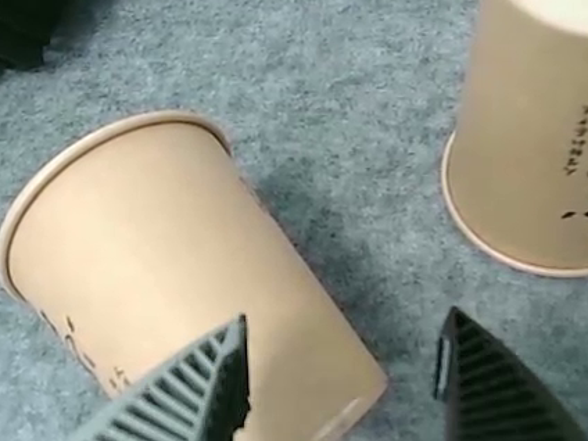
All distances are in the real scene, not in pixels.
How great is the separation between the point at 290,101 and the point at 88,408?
0.137m

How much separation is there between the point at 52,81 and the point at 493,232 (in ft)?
0.678

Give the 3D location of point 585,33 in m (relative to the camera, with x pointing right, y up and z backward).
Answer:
(0.063, 0.040, -0.133)

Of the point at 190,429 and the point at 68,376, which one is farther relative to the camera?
the point at 68,376

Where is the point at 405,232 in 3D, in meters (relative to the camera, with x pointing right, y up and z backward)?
(0.039, -0.004, -0.218)

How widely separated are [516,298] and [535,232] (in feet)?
0.074

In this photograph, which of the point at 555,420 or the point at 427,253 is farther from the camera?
the point at 427,253

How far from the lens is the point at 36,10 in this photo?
1.009ft

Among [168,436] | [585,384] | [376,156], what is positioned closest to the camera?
[168,436]

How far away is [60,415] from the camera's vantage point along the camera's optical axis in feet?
0.706

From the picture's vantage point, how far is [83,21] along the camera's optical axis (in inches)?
11.88

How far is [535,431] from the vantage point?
3.59 inches

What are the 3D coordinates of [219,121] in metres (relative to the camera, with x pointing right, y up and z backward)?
(-0.030, 0.041, -0.259)

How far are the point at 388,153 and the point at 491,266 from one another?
5.7cm

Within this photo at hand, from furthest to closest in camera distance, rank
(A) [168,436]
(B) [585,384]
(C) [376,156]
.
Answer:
(C) [376,156] → (B) [585,384] → (A) [168,436]

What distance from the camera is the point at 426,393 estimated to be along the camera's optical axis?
194mm

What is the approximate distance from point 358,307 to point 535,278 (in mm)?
59

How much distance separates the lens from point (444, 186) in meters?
0.221

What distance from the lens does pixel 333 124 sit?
246mm

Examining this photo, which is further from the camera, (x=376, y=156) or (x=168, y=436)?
(x=376, y=156)

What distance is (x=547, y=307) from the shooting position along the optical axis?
0.638ft

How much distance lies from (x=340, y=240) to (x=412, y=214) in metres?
0.027

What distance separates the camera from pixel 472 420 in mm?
94
